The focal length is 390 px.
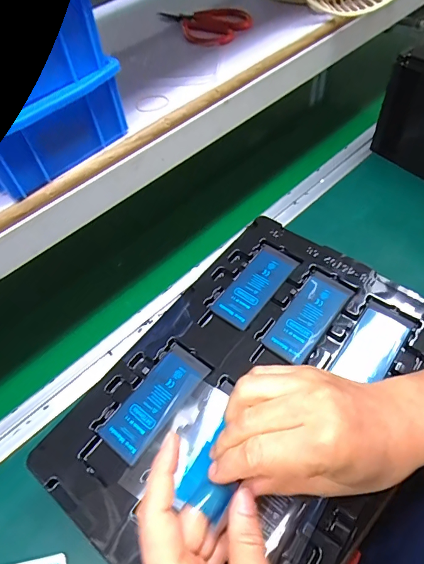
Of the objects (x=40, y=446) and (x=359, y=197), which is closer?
(x=40, y=446)

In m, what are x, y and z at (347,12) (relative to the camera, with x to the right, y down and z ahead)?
(0.164, -0.327, 0.458)

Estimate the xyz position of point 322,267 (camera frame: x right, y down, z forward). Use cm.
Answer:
(11.4, -1.5, 39.8)

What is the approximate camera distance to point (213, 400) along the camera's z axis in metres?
0.333

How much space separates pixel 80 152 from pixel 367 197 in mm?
435

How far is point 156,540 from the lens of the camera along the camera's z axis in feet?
0.653

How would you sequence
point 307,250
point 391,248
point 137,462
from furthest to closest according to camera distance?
point 391,248 → point 307,250 → point 137,462

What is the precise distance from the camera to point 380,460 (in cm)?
22.0

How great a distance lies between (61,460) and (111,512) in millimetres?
60

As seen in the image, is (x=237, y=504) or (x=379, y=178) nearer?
(x=237, y=504)

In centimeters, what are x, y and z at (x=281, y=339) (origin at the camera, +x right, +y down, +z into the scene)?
(6.5, 5.3, 36.2)

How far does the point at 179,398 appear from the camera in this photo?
0.338 metres

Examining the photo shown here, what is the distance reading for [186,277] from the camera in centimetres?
54.5

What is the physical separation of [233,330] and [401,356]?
0.156m

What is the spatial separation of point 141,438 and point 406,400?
0.206 m

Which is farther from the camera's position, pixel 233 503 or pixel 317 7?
pixel 317 7

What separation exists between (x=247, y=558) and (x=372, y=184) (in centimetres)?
54.4

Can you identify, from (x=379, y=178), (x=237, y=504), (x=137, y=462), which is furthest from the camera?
(x=379, y=178)

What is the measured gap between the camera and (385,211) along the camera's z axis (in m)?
0.575

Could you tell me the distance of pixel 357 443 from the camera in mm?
212

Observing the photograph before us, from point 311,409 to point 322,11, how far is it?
0.460 meters

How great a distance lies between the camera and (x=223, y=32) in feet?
1.488

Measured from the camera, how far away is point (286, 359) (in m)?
0.352
